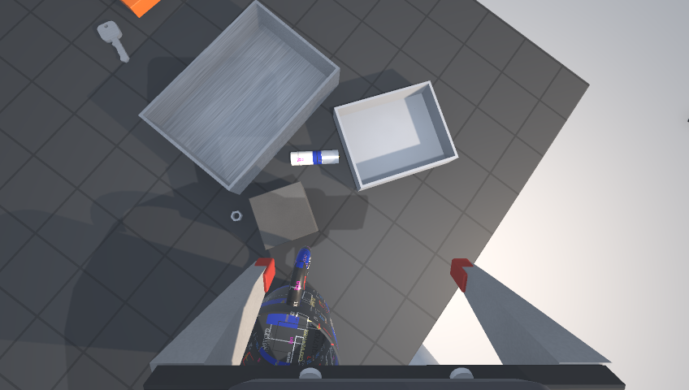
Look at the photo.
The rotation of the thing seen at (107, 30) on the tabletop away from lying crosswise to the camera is 59°.
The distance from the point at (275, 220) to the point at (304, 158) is 7.6 centimeters.
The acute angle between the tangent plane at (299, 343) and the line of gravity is 90°.
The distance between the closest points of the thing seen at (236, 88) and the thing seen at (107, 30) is 7.4 centimeters.
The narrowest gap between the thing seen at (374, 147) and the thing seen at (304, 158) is 0.7 centimeters.
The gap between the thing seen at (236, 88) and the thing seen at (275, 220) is 2.3 centimeters.
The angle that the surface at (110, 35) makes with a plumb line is 88°.
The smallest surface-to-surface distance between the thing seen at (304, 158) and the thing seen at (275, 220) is 2.4 centimeters.
